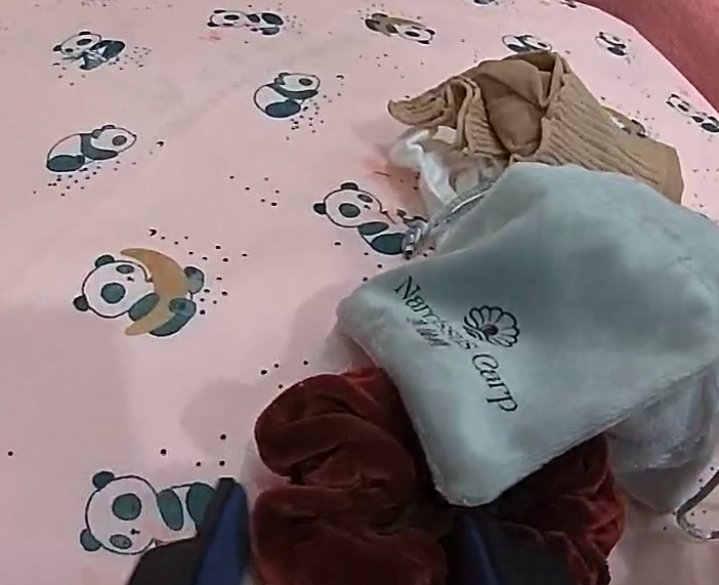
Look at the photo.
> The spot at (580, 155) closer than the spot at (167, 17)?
Yes.
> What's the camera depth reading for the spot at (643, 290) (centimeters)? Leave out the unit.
12.6
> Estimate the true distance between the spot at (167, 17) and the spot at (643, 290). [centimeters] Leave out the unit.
24.6
